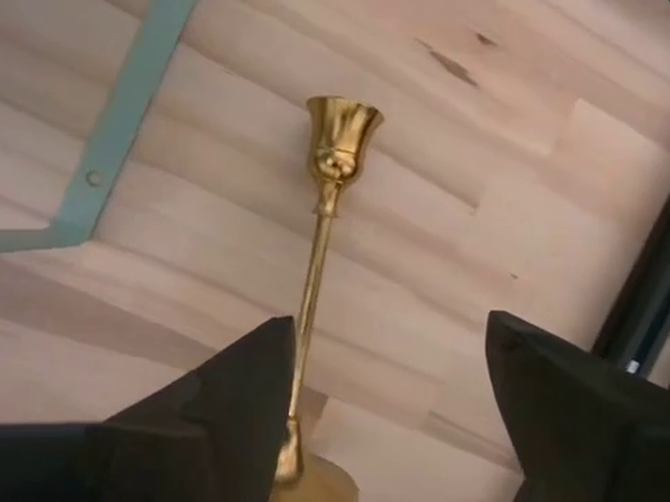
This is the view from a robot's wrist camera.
I'm trying to tell which is farther from the camera, the point at (74,75) or the point at (653,184).
Answer: the point at (653,184)
If you measured straight from the point at (438,232) to the point at (444,133) with a ruler, what would you get?
Answer: 4.7 centimetres
please estimate depth for the point at (193,313)
Answer: 20.8 centimetres
